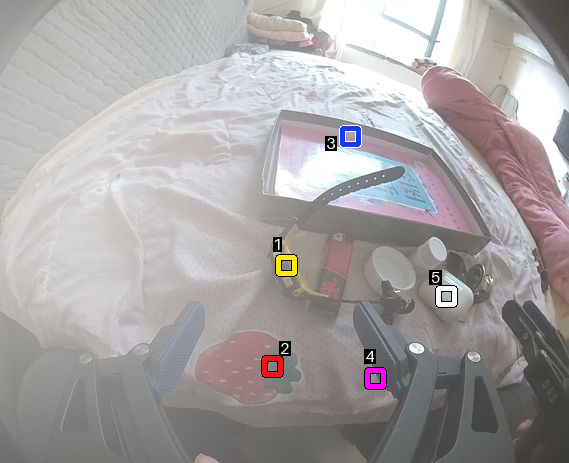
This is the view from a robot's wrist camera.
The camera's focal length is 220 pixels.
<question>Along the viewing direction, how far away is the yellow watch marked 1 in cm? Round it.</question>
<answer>14 centimeters</answer>
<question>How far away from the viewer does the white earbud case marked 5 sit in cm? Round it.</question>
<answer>16 centimeters</answer>
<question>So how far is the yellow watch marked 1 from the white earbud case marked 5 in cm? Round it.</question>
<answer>16 centimeters</answer>
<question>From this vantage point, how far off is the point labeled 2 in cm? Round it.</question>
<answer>14 centimeters</answer>
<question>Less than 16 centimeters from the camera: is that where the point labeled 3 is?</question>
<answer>no</answer>
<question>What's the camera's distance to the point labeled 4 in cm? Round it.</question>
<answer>14 centimeters</answer>
